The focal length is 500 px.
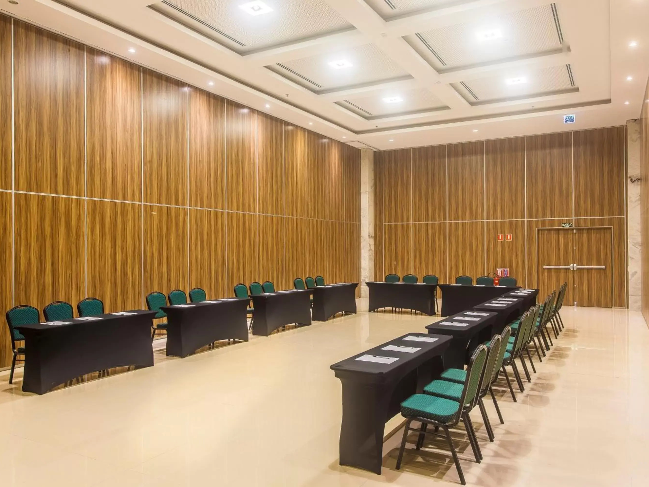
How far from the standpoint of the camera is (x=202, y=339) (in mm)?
7551

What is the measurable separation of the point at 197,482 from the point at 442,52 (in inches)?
319

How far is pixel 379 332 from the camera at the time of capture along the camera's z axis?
936cm

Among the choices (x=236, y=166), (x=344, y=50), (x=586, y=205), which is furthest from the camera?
(x=586, y=205)

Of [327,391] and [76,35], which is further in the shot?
[76,35]

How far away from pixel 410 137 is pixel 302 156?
3.30 m

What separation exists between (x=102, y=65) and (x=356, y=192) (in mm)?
9454

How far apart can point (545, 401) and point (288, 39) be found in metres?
6.66

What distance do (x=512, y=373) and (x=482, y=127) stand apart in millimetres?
8519

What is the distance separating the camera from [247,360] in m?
7.09

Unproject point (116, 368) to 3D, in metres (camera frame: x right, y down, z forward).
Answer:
(-2.82, 1.69, 6.70)

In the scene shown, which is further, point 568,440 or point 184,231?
point 184,231

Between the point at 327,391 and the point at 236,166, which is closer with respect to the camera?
the point at 327,391

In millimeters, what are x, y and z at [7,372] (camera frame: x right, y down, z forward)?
(-4181, 1699, 6480)

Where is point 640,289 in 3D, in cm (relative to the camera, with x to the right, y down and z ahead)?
(784, 113, 1257)

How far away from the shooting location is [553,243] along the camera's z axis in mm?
13961

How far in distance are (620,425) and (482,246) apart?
10.6 metres

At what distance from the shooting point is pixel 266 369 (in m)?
6.58

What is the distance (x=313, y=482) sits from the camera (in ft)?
11.1

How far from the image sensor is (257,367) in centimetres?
666

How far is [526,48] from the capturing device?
29.3 feet

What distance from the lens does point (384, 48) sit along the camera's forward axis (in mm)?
8449

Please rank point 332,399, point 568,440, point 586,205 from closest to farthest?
1. point 568,440
2. point 332,399
3. point 586,205
